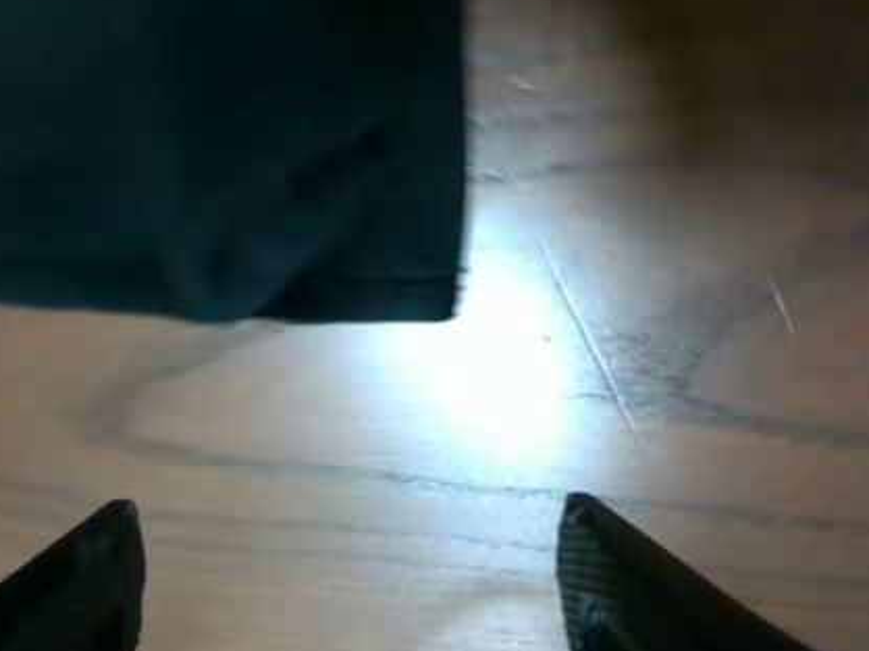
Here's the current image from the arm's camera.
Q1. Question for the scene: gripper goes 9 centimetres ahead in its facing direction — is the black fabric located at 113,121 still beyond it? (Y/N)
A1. N

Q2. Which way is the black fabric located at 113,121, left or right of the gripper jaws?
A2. left

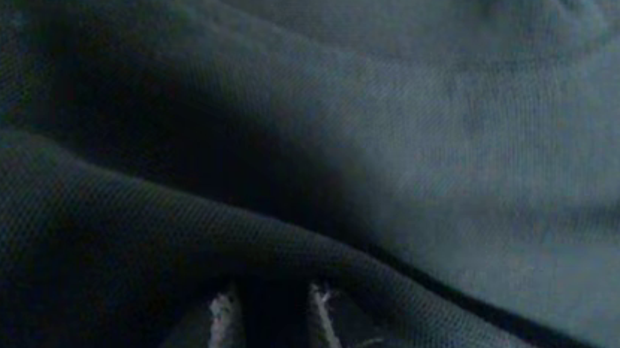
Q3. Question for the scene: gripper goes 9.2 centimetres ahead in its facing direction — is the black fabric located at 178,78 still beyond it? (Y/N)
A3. N

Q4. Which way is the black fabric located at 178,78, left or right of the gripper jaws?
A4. left

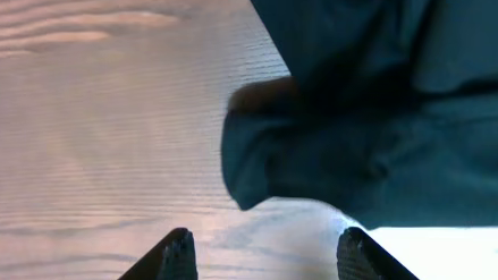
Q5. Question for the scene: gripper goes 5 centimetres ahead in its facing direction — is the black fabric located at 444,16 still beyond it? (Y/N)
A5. Y

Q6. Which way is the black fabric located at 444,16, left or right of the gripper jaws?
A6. right

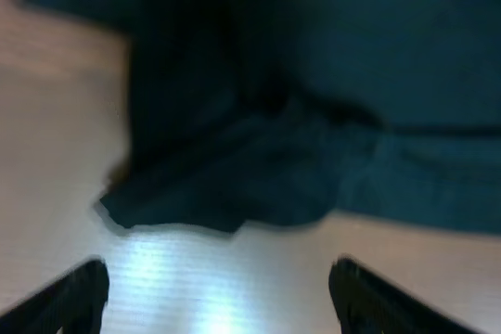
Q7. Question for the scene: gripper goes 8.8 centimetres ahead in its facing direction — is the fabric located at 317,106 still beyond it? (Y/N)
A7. Y

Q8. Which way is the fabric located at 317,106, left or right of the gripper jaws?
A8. right

